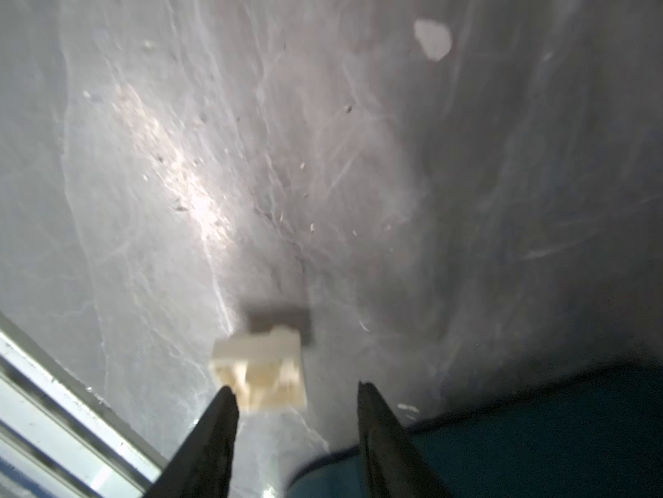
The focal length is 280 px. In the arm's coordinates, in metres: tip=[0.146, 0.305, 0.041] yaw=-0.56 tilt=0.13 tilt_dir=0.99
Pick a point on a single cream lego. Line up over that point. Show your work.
Single cream lego: pixel (260, 370)
Spot straight below the gripper: (289, 363)
Gap right in the picture ≈ -0.012 m
Gap up in the picture ≈ -0.004 m
Picture right, in the arm's axes = (cos(yaw), sin(yaw)) = (cos(-0.56), sin(-0.56)) = (0.847, -0.531)
Picture up, in the arm's axes = (-sin(yaw), cos(yaw)) = (0.531, 0.847)
Move = gap right × picture right + gap up × picture up = -0.012 × (0.847, -0.531) + (-0.004) × (0.531, 0.847) = (-0.012, 0.003) m
Target = tip + move = (0.146, 0.305) + (-0.012, 0.003) = (0.134, 0.308) m
Length of the move = √((-0.012)² + 0.003²) = 0.012 m
Already lined up (within 0.02 m)? 0.012 < 0.02, so yes
